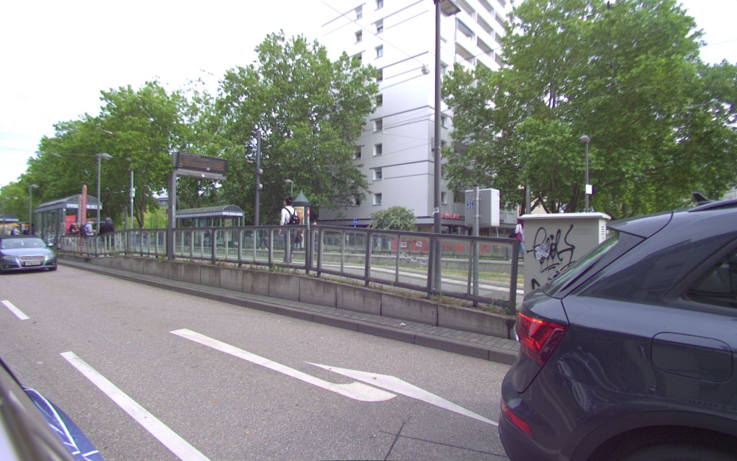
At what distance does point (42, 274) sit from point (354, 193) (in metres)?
28.3

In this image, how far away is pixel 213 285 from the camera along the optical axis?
936cm

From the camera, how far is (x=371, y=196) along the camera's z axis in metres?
44.3

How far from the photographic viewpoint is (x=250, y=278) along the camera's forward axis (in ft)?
27.2

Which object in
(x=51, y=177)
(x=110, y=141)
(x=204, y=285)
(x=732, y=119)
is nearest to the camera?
(x=204, y=285)

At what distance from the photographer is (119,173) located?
163 feet

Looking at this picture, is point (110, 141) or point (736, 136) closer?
point (736, 136)

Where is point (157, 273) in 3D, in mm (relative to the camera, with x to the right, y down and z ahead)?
(-6261, 1302, 11665)

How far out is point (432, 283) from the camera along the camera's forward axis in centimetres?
656

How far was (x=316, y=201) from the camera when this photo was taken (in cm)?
3657

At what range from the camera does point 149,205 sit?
6683cm

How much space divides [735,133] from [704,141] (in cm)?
201

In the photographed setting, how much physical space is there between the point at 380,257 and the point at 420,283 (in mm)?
10929

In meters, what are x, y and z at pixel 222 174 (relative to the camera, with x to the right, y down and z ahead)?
(-4.68, -1.75, 12.73)

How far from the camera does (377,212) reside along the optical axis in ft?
117

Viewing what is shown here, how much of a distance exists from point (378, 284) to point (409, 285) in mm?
656

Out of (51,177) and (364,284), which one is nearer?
(364,284)

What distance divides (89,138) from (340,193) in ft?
95.5

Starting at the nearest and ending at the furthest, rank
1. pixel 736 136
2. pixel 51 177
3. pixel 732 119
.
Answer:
pixel 736 136 → pixel 732 119 → pixel 51 177

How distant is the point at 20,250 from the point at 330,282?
1545 centimetres

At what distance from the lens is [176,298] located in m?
8.82

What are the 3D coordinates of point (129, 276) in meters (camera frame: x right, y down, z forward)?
(-7.52, 1.46, 12.32)
